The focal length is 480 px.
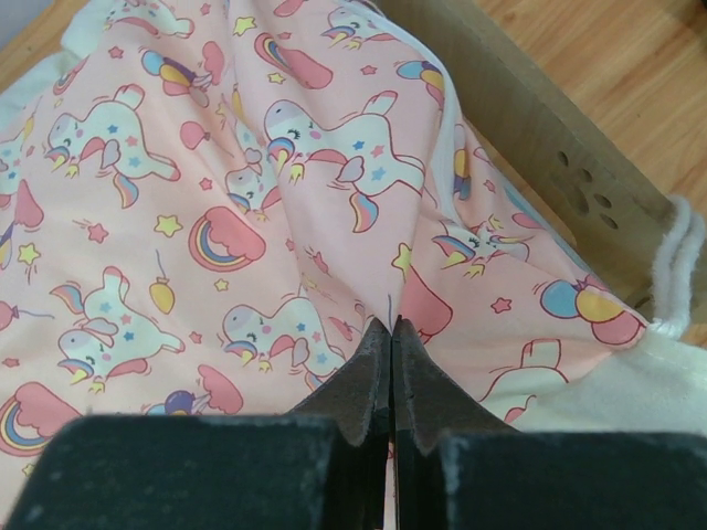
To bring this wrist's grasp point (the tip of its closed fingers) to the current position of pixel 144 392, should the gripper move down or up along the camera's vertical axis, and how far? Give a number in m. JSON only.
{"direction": "down", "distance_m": 0.041}

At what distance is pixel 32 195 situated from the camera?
0.834ft

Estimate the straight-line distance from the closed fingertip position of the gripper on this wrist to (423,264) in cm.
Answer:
2.5

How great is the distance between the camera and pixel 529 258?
0.146 m

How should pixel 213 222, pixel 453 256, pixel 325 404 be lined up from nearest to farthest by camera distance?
1. pixel 325 404
2. pixel 453 256
3. pixel 213 222

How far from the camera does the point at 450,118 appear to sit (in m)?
0.181

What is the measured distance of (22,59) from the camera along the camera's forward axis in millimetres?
491

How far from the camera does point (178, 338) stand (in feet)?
0.762

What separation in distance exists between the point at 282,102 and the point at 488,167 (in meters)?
0.086

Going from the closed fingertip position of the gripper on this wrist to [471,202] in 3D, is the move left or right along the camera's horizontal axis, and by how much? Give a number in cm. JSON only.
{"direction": "right", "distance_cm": 3.3}

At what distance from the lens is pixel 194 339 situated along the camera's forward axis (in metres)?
0.231

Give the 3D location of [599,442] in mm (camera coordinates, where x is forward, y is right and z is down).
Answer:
(32, 17, 12)

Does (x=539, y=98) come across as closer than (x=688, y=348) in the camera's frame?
No

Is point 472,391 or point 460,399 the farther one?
point 472,391

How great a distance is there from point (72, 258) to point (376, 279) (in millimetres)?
178

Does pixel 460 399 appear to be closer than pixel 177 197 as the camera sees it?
Yes

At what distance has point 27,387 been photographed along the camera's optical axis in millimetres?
242

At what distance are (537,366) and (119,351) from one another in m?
0.194

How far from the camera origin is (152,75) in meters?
0.240

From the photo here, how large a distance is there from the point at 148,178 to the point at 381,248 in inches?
5.82

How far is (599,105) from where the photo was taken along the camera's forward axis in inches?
15.02

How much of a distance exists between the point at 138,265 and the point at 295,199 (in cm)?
11.4

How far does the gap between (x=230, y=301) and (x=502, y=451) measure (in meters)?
0.208

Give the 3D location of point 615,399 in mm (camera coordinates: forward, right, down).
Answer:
(131, 76, 39)

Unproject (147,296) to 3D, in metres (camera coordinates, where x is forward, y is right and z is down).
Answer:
(0.234, -0.096, 0.015)

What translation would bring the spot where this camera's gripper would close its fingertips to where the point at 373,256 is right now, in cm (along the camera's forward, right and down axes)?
(-1.2, -0.6, -2.1)

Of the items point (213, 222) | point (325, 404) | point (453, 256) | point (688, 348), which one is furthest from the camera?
point (213, 222)
